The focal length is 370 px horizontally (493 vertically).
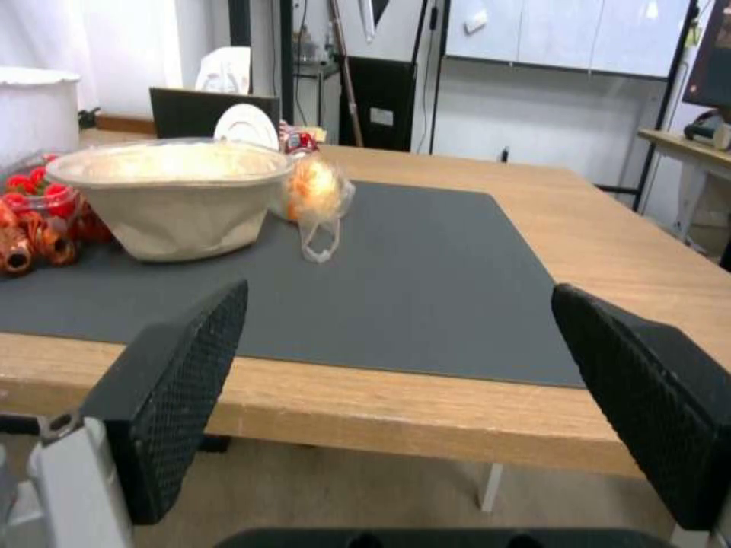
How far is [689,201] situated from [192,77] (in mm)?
1554

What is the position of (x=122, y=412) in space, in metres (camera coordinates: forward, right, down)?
(0.066, -0.044, 0.018)

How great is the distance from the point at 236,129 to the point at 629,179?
11.119 ft

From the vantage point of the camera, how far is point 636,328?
8.9 cm

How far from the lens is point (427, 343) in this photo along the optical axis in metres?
0.277

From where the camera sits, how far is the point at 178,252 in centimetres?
33.7

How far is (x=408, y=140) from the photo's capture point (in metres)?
2.819

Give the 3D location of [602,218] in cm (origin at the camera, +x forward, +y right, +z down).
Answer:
(54.1, 34.4, -6.5)

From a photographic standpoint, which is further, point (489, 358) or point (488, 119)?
point (488, 119)

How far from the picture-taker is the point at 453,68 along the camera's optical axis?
2.746 meters

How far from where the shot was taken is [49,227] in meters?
0.325

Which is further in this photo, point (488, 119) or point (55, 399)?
point (488, 119)

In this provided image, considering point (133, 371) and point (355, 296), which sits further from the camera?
point (355, 296)

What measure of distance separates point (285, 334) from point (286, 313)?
0.022 metres

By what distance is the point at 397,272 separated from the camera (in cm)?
36.3

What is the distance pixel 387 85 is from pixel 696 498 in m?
2.833

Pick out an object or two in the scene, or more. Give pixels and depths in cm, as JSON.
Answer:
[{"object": "tabletop", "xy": [625, 227], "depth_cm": 51.5}, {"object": "small bag", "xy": [316, 199], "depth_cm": 42.3}]

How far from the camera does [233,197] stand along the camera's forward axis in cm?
33.1
